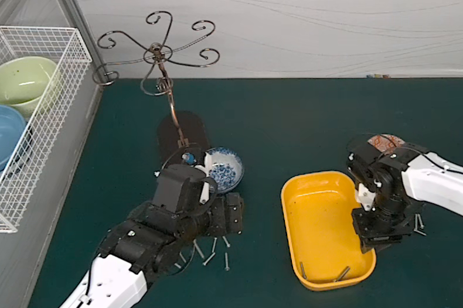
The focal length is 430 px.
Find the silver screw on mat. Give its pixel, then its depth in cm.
(213, 250), 90.6 cm
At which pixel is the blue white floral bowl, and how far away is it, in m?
(226, 168), 1.027 m
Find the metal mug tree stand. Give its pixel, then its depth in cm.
(160, 55), 84.0 cm
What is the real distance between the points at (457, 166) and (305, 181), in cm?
39.9
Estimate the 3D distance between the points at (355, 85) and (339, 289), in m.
0.59
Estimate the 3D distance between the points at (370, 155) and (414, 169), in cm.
12.5
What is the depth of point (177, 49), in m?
0.84
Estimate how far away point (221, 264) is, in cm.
89.3
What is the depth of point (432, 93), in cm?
120.5
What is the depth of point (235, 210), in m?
0.72
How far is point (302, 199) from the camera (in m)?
0.97
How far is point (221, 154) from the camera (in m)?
1.02
